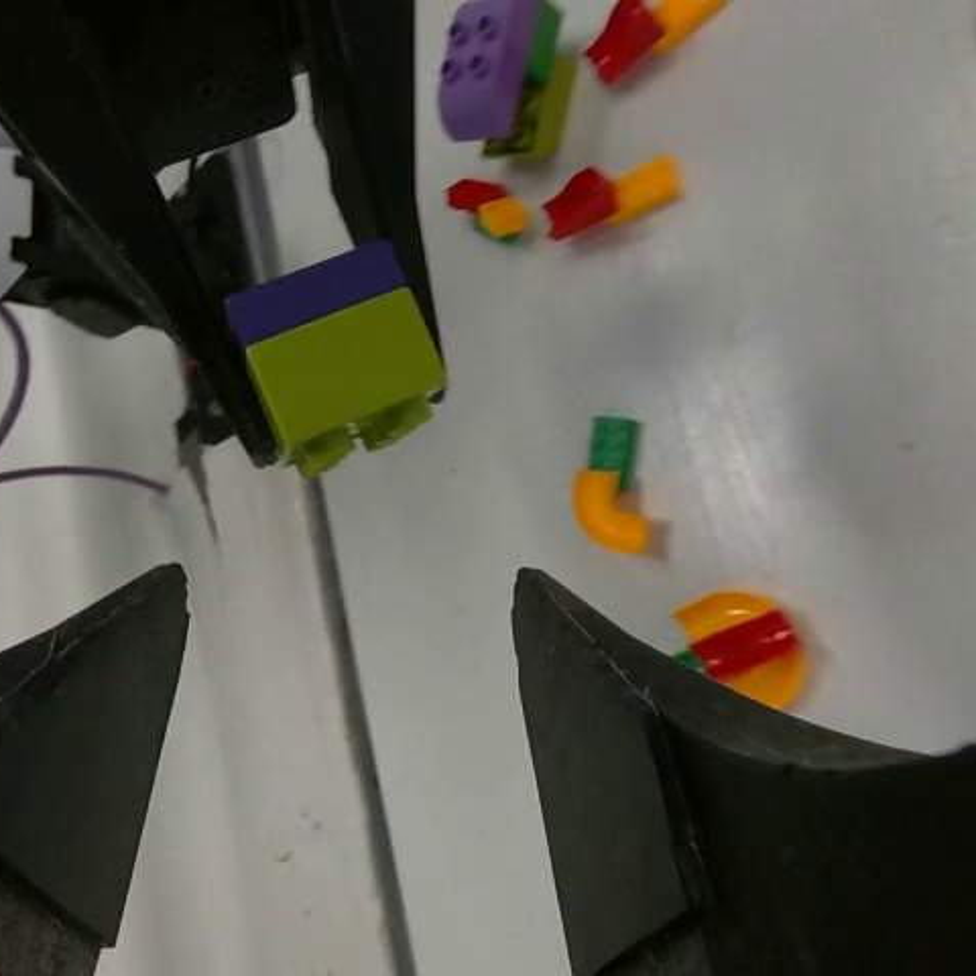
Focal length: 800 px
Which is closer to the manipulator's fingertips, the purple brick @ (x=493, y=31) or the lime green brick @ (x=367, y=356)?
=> The lime green brick.
